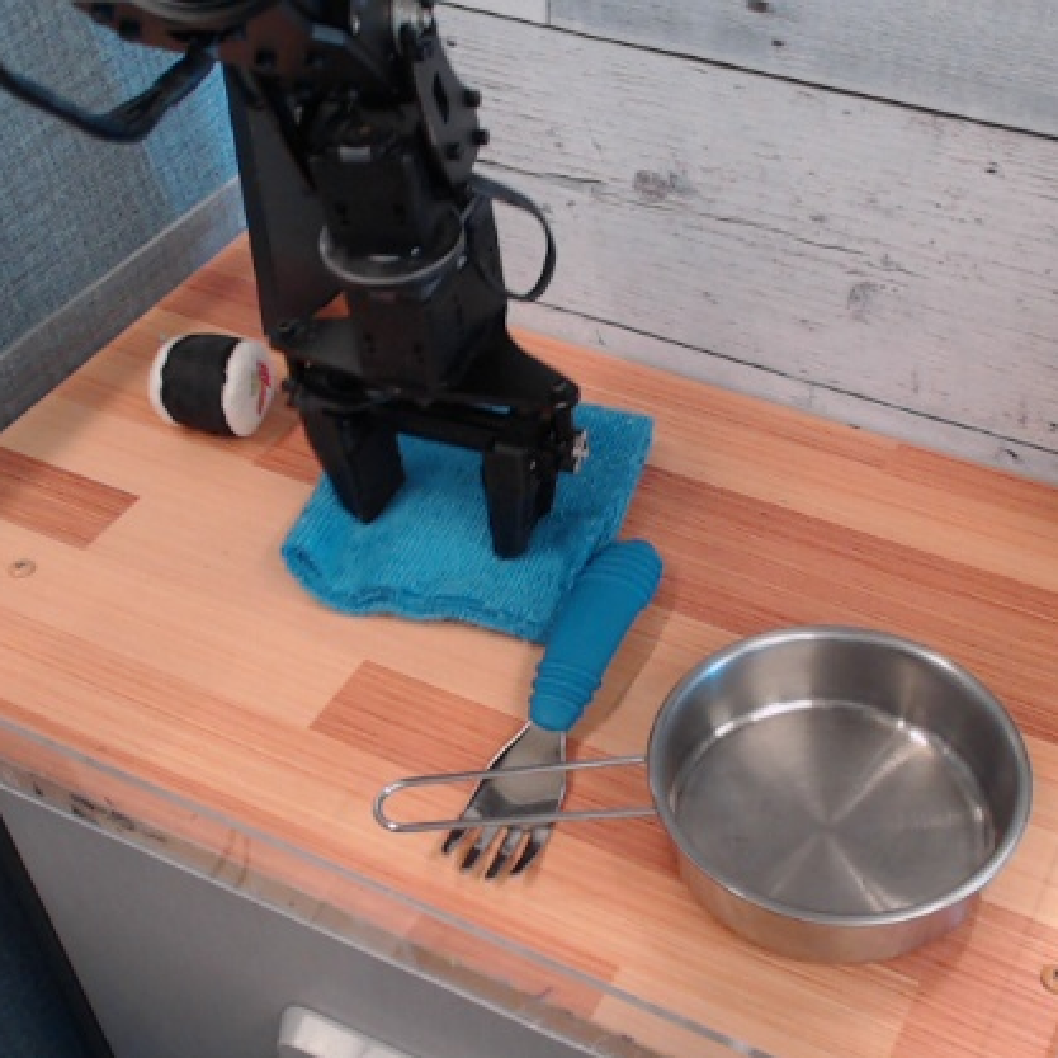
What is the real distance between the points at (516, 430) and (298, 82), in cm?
12.4
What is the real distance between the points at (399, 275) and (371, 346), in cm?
3.8
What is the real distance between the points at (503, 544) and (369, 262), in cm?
10.6
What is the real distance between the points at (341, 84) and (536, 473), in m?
0.135
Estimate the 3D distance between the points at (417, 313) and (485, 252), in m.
0.036
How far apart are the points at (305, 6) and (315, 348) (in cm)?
16.7
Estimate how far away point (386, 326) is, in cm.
44.3
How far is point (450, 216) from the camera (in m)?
0.435
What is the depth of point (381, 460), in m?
0.513
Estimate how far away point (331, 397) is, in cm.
48.1
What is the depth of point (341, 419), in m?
0.482
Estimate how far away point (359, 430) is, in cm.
49.4
